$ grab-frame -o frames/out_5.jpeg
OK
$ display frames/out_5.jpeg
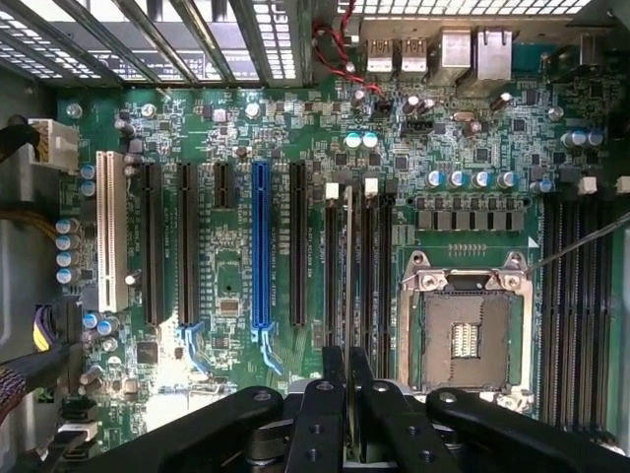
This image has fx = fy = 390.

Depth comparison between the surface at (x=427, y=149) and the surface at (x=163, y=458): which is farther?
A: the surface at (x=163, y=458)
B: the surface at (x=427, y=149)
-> B
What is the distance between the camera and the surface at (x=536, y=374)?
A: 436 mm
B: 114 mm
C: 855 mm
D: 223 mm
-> D
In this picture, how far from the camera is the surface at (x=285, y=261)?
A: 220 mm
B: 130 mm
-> A
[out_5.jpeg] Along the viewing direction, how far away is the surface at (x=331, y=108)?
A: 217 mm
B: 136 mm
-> A
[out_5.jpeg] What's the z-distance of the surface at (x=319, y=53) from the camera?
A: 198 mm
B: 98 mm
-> A
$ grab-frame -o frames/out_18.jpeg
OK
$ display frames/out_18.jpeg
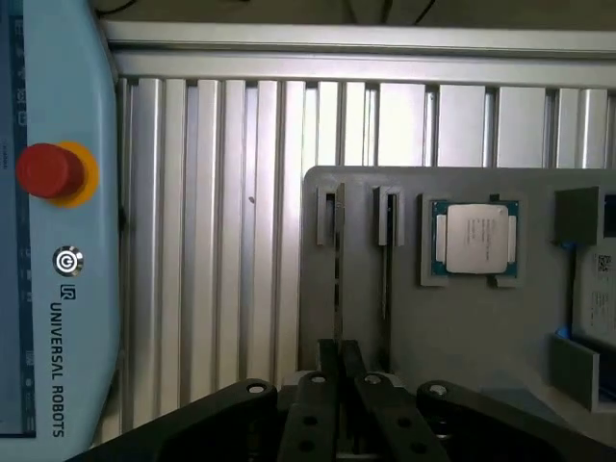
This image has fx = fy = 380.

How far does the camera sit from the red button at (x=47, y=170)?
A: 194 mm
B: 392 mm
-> A
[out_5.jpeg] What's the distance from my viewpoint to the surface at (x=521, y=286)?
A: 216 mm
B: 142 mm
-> A
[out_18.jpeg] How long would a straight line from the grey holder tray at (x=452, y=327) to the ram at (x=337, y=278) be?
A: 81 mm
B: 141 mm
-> A
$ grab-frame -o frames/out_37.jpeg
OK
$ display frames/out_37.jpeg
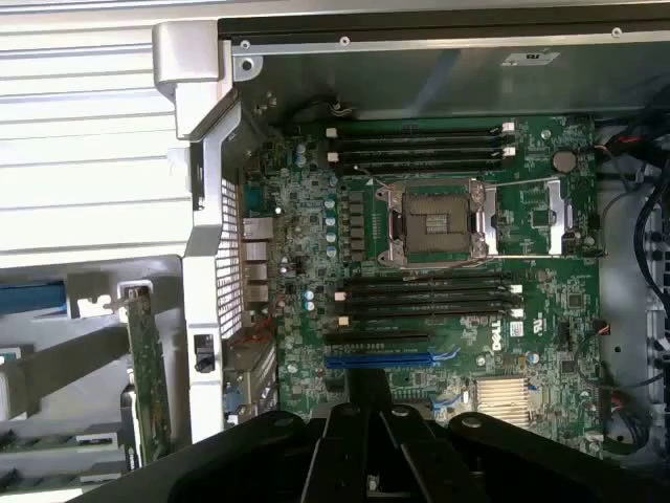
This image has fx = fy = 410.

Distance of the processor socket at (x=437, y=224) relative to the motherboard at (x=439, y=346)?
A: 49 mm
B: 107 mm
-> B
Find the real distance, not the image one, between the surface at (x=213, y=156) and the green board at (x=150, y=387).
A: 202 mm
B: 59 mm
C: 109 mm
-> A
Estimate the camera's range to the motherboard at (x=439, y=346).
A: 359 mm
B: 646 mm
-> A
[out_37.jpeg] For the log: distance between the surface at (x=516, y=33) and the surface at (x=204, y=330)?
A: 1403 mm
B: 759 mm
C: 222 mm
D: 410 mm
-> C
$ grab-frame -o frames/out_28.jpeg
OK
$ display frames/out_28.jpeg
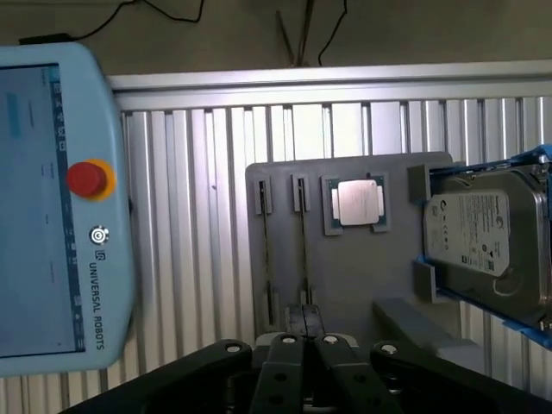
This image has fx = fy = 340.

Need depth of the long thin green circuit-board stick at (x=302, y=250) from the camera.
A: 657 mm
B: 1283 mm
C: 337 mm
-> C
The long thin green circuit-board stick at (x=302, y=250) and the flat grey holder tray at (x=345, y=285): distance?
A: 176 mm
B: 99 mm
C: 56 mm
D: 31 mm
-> C
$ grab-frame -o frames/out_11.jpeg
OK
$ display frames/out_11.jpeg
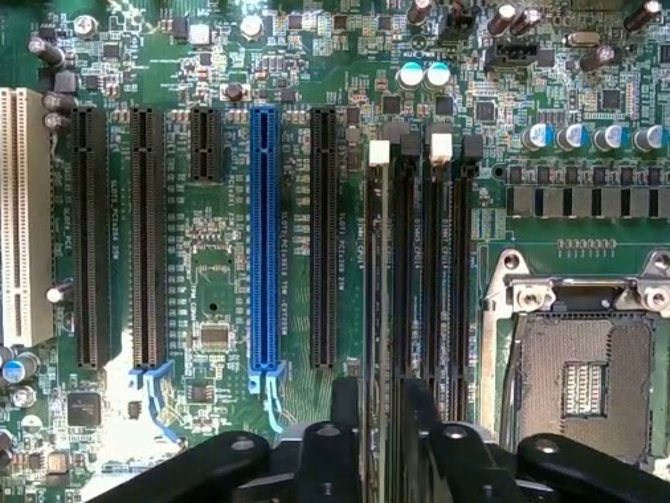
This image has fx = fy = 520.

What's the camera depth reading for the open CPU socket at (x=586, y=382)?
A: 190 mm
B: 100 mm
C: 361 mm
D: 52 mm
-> A
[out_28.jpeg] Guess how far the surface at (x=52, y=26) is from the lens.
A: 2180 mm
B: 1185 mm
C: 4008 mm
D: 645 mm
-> B
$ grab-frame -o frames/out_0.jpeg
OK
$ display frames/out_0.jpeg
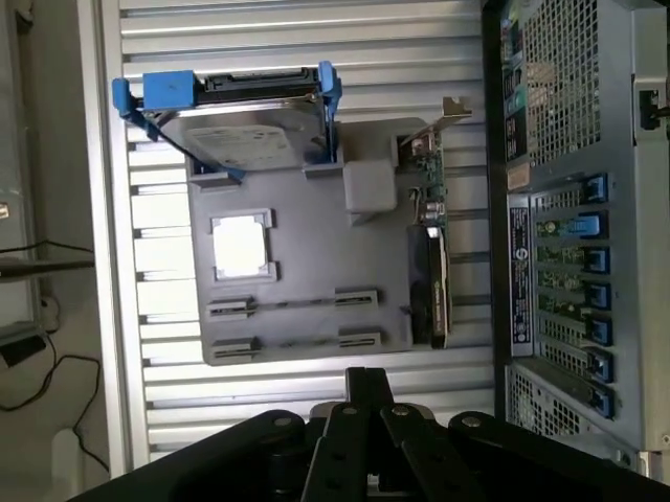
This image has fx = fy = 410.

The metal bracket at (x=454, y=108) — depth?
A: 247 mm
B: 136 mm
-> A
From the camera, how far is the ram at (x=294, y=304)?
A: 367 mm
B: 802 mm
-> A
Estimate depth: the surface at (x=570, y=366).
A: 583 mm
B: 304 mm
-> B
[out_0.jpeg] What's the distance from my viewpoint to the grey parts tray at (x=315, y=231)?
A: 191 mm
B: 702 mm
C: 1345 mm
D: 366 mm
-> D
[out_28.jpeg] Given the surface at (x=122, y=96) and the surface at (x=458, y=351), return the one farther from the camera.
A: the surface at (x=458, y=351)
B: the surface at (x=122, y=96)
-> B
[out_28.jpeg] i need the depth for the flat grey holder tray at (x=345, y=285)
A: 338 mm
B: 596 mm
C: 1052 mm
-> A
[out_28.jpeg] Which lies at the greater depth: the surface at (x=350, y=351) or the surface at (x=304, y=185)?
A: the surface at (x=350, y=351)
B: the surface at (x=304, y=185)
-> B
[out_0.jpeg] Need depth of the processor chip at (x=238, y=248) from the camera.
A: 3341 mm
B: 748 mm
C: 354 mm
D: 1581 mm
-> C
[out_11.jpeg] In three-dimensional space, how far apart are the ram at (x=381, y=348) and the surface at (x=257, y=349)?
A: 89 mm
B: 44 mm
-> B
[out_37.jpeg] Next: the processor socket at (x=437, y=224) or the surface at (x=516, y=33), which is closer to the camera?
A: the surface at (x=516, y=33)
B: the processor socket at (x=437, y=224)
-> A
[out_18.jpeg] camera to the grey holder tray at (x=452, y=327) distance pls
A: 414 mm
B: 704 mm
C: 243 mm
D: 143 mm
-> C
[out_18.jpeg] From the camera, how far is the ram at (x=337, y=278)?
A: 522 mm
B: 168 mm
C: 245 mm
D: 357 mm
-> C
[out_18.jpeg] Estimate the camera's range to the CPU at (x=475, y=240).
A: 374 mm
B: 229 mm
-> B
